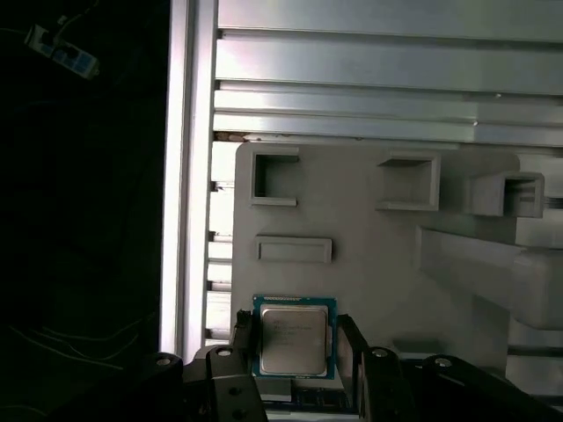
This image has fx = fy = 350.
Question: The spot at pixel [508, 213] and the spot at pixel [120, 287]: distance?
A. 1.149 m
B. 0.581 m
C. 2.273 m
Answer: A.

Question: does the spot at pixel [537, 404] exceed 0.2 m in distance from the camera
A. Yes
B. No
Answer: B.

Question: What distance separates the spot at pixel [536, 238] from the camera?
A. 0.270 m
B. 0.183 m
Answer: A.

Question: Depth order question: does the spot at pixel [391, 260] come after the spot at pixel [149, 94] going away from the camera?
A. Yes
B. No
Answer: B.

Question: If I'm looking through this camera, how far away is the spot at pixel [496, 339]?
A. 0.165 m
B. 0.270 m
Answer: B.

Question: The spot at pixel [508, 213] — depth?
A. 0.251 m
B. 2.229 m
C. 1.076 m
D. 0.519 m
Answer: A.

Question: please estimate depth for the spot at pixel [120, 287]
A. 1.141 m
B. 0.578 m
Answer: A.

